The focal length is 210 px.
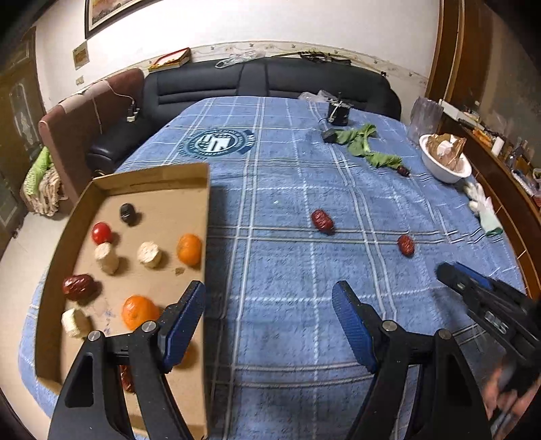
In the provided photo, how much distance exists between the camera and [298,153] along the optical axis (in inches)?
14.19

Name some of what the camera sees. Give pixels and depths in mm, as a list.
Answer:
- dark fruit [128, 213]: 222 mm
- cherry tomato [101, 233]: 191 mm

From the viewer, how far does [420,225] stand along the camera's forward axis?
0.260 m

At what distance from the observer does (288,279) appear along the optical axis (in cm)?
20.6

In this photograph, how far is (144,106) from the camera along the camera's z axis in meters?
1.174

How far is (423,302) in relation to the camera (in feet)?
0.599

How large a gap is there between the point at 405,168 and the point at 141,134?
152.4 centimetres

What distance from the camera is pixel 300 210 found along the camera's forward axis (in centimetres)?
27.0

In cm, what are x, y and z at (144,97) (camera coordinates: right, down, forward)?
(-95.8, -99.3, 114.6)

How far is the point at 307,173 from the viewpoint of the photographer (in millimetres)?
322

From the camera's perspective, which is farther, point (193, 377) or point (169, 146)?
point (169, 146)

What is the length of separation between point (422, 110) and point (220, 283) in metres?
0.625

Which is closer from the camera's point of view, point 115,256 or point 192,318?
point 192,318

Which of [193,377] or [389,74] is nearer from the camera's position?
[193,377]

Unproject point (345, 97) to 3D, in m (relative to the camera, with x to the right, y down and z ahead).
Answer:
(0.476, -0.818, 1.060)

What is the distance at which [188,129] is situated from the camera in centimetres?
43.0

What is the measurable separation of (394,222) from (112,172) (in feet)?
4.704

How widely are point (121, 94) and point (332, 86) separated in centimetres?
152.2
